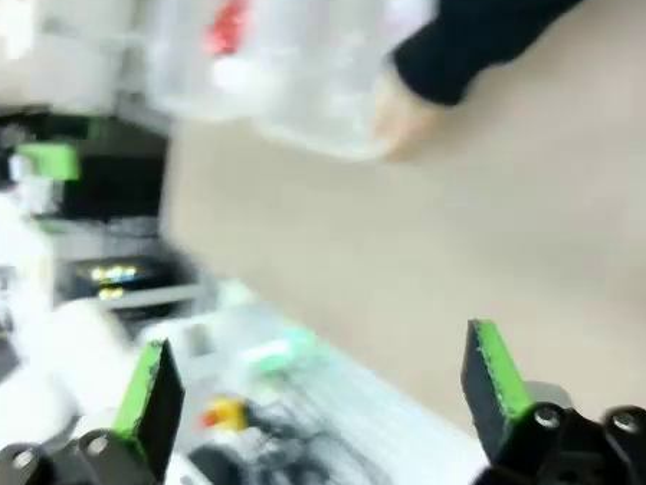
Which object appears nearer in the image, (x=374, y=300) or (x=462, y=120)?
(x=462, y=120)

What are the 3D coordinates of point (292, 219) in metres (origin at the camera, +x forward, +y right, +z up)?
(0.727, -0.042, 0.032)

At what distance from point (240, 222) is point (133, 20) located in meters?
2.41

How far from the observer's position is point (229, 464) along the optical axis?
109.0 cm

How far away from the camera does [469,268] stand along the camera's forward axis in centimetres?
55.6

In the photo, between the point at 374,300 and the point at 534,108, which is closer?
the point at 534,108

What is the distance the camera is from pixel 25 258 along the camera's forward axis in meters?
1.73

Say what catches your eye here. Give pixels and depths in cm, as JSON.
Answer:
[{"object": "cans", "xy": [228, 25], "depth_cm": 74.4}]

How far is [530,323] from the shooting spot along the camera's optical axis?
513mm

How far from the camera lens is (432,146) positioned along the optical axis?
0.57 m

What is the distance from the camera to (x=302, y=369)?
37.23 inches

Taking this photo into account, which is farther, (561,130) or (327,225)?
(327,225)

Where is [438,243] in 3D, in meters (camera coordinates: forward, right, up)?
(0.579, 0.130, -0.002)

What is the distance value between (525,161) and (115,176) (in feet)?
5.41

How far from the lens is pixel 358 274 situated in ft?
2.16

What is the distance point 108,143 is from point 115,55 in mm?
923

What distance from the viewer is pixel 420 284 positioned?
23.58 inches

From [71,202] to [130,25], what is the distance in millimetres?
1437
